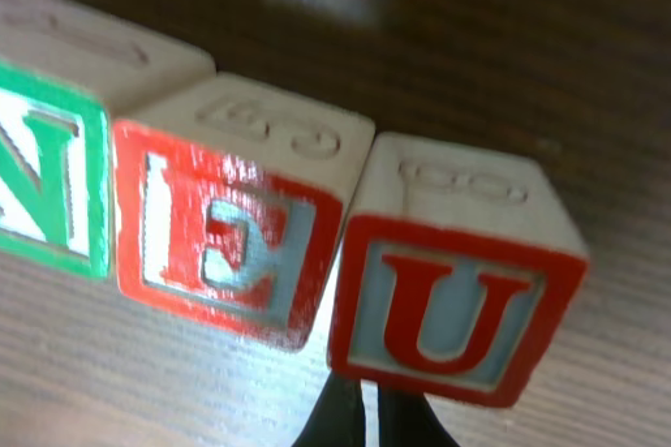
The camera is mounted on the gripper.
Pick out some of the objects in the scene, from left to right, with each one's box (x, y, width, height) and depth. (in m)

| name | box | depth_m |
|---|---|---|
| wooden letter block | [115, 74, 259, 275] | 0.052 |
| wooden letter block | [330, 134, 258, 273] | 0.053 |

